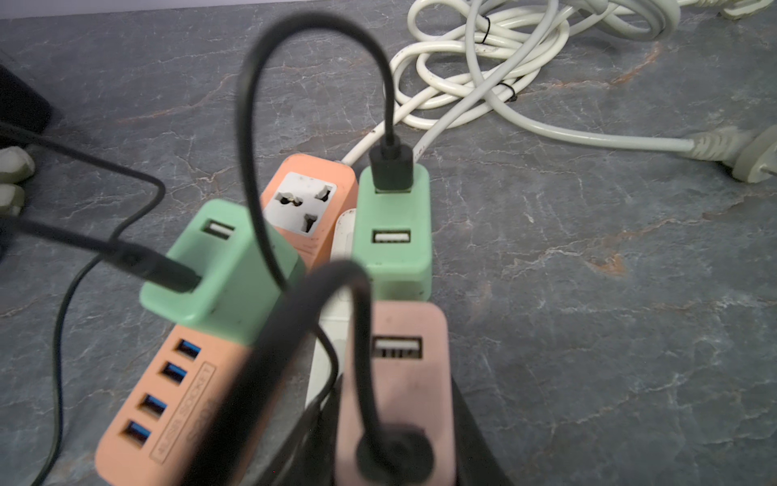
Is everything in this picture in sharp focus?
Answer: No, the dark cable closest to the camera is quite blurry.
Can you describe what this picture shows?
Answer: Pastel green and pinkish-orange USB chargers and power strips sit on a grey marbled surface, with black cables plugged in and a bundle of white cord behind them.
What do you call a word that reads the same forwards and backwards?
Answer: A palindrome
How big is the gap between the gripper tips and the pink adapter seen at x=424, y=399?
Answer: 3.6 cm
